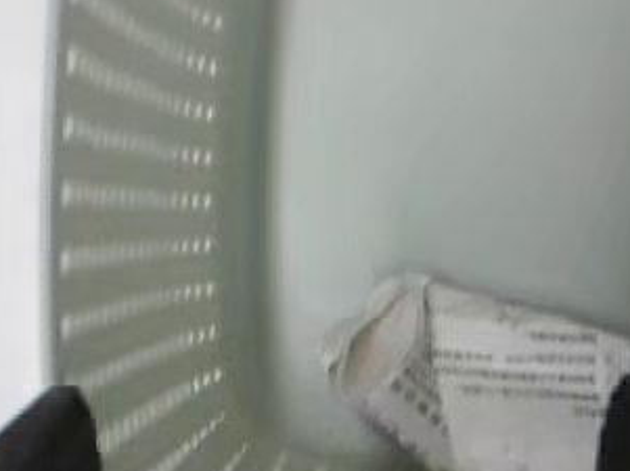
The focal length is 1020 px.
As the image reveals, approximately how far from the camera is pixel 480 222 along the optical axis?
0.803ft

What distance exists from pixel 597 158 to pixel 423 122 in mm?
42

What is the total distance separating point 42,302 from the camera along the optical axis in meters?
0.25

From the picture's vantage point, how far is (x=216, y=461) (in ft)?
0.76

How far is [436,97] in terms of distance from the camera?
245 mm

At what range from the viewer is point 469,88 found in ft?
0.80

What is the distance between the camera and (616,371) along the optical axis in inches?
9.24

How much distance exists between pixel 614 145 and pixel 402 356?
0.07 meters

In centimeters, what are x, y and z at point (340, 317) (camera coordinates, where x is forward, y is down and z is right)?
(24.9, 2.0, 0.6)

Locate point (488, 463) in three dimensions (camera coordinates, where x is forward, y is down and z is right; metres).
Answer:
(0.237, 0.053, 0.041)

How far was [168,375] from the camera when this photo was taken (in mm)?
227

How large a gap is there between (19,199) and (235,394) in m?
0.07

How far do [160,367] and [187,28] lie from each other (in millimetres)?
76

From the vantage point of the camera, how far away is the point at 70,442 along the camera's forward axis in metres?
0.11

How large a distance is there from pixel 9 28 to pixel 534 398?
15.1cm

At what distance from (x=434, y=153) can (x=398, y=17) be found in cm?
3.4

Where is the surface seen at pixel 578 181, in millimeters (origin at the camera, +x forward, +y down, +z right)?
(242, -13, 63)

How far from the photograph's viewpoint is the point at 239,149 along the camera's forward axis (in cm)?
24.6
